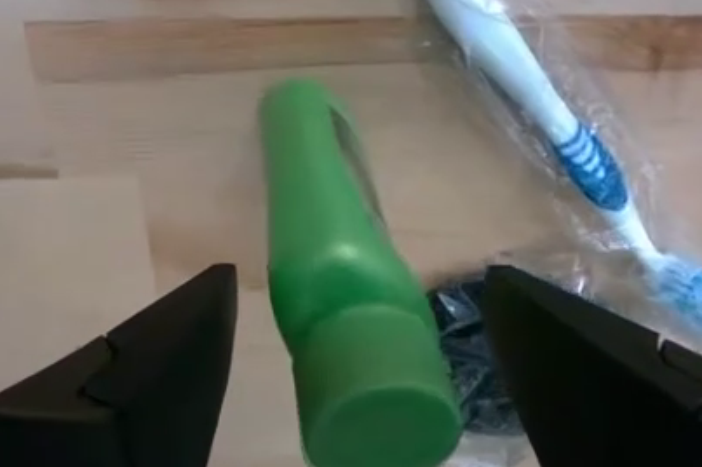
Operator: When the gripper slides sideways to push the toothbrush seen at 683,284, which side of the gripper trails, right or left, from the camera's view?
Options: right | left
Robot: left
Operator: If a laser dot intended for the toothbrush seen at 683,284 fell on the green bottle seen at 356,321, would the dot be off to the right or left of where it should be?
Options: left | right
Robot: left
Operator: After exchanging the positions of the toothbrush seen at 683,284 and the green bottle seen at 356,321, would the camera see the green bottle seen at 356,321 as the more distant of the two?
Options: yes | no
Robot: yes
